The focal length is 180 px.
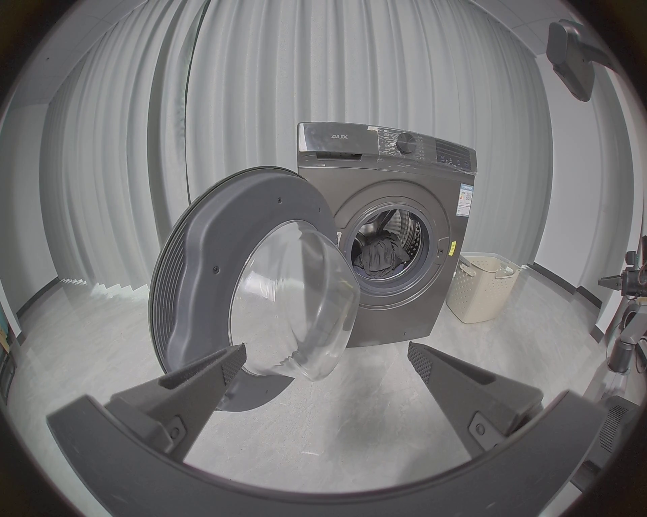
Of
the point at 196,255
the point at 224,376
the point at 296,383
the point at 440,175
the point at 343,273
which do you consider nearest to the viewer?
the point at 224,376

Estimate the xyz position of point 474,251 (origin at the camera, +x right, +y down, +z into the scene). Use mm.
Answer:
(1316, -54, 1212)

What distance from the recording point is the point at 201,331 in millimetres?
154

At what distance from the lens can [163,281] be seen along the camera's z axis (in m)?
0.133

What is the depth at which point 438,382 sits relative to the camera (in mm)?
65

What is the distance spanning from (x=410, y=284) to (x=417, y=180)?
365 mm

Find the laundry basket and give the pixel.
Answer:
(479, 300)

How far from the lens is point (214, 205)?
163 mm

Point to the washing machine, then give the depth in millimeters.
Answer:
[403, 181], 459 millimeters

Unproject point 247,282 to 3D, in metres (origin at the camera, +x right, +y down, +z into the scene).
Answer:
(-0.091, 0.030, 0.203)

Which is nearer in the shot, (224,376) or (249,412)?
(224,376)

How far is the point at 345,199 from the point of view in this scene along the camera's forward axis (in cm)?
47.3

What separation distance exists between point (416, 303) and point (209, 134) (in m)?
1.359

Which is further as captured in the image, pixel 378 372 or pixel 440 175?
pixel 378 372

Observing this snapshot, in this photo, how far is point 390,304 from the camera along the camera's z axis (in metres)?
0.635

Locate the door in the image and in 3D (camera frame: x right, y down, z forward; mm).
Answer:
(203, 256), at (-116, -1, 151)

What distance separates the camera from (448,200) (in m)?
0.479

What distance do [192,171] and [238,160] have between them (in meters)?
0.280

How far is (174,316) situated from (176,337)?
0.023 meters

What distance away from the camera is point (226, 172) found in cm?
85.5

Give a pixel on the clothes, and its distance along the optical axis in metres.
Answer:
(380,256), 0.687 metres
